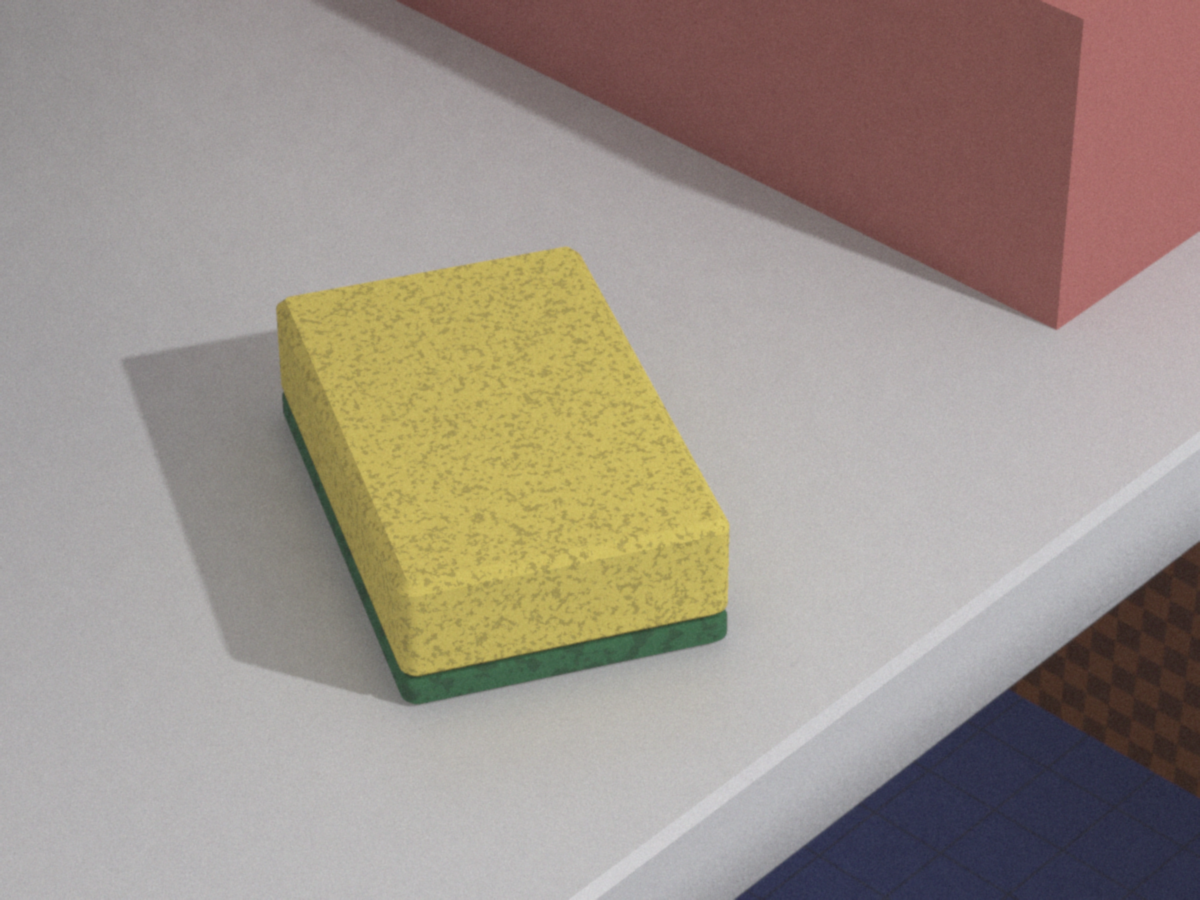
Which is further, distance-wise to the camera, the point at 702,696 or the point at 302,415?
the point at 302,415

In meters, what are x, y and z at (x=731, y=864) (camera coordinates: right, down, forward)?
(0.024, 0.075, 0.675)

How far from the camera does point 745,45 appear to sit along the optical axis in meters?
0.803

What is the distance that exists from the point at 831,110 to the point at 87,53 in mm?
184

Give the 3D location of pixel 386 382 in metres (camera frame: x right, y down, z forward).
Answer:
(-0.041, -0.013, 0.713)

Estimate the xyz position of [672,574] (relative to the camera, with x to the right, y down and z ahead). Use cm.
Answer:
(1.3, 2.3, 68.1)

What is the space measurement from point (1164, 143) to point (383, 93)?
0.184 meters

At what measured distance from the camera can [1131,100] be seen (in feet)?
2.485

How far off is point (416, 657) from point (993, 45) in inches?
7.12

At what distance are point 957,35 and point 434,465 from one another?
0.150 meters

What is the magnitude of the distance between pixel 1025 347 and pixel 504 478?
0.446 ft

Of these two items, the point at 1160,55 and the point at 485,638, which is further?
the point at 1160,55

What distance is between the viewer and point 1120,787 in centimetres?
169.8

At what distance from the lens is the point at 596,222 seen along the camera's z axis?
0.808 metres

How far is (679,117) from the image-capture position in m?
0.829

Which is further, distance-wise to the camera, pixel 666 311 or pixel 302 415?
pixel 666 311

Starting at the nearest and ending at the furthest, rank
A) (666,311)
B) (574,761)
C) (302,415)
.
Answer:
1. (574,761)
2. (302,415)
3. (666,311)

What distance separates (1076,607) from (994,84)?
0.355ft

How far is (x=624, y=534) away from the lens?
0.676 meters

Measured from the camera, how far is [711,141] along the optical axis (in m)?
0.825

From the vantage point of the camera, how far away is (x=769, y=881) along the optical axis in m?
1.650

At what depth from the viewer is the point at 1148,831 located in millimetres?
1675

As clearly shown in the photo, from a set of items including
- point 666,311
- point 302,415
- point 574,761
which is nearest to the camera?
point 574,761
